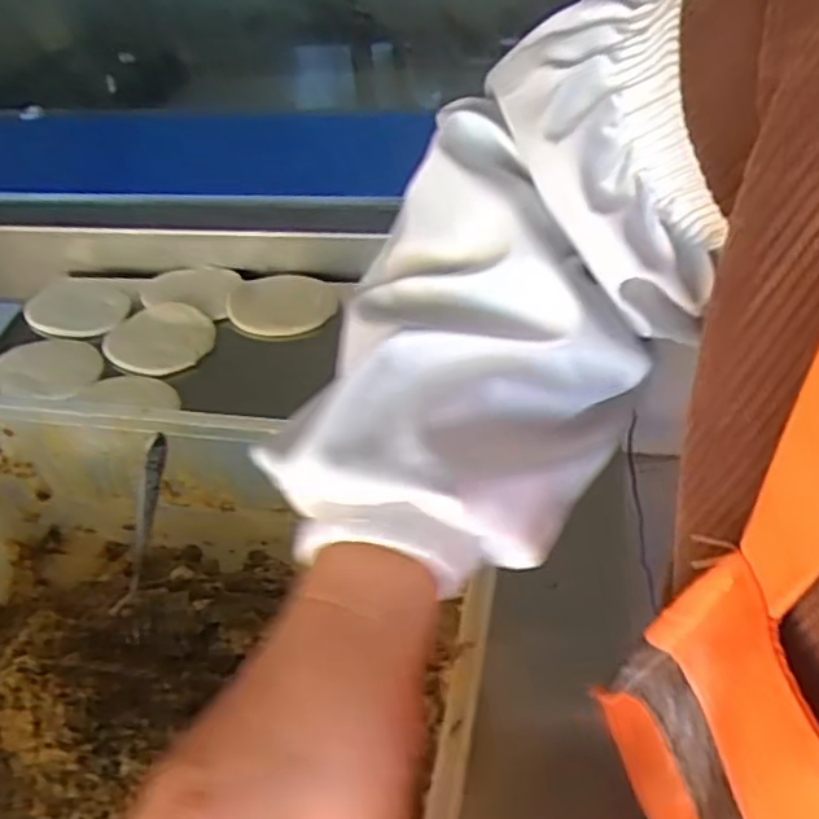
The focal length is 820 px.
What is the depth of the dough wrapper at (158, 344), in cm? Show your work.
Edges: (106, 358), (214, 323)
Physical span: about 10.9 cm
Span in pixels = sqrt((214 - 106)^2 + (358 - 323)^2) = 114 px
Distance = focal length * physical span / span in pixels = 820 * 10.9 / 114 = 78.4 cm
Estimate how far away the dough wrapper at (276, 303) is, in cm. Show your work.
Edges: (227, 313), (339, 297)
Physical span: about 11.5 cm
Span in pixels = sqrt((339 - 227)^2 + (313 - 297)^2) = 113 px
Distance = focal length * physical span / span in pixels = 820 * 11.5 / 113 = 83.5 cm
